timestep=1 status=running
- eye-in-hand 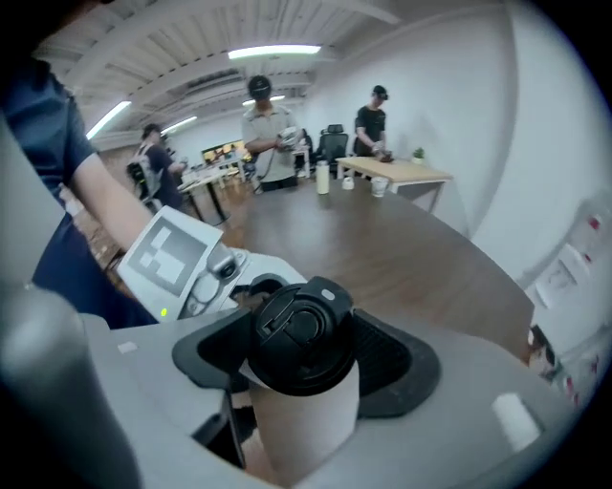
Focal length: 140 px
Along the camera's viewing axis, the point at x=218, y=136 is 358.1 centimetres out.
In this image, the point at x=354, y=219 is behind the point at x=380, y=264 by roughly 17.6 centimetres.
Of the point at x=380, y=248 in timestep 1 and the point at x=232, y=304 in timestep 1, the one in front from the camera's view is the point at x=232, y=304 in timestep 1.
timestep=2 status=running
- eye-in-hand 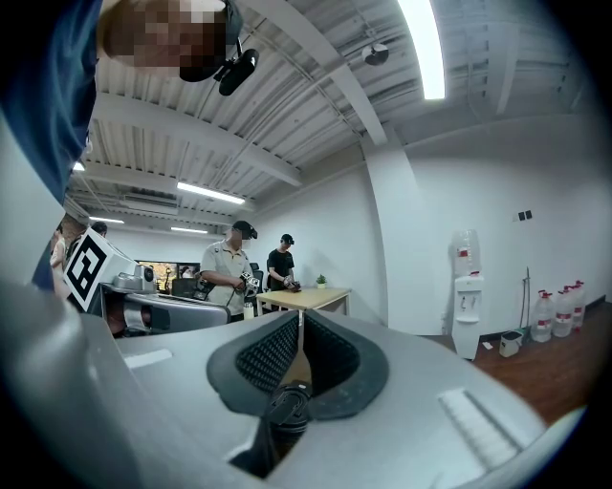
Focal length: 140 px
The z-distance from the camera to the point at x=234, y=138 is 149.5 centimetres.
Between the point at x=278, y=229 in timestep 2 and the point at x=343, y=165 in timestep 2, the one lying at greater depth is the point at x=278, y=229 in timestep 2.
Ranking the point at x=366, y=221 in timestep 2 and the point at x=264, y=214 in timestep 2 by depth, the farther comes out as the point at x=264, y=214 in timestep 2.
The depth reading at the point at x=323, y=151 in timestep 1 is 252.0 centimetres.
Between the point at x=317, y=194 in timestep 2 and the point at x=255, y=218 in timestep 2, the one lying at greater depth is the point at x=255, y=218 in timestep 2.
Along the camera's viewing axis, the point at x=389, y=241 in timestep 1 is 42.7 centimetres out.
